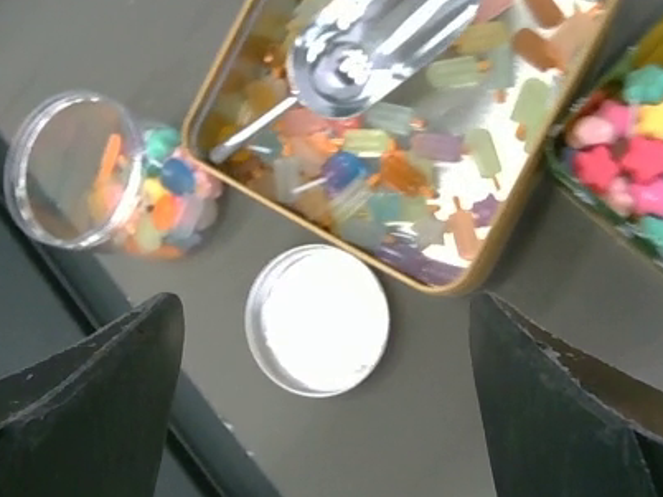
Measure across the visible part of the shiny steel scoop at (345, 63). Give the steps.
True size ≈ 5.4 cm
Endpoints: (314, 22), (374, 102)
Apparent size = √((374 − 314)² + (102 − 22)²) = 100 px
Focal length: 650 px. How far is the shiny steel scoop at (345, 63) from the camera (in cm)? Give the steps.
Depth = focal length × true size ÷ apparent size = 650 × 5.4 ÷ 100 = 35.1 cm
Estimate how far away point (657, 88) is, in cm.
32.3
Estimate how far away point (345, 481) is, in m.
0.367
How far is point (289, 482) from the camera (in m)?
0.378
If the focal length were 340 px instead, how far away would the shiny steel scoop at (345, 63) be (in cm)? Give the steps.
Depth = focal length × true size ÷ apparent size = 340 × 5.4 ÷ 100 = 18.4 cm
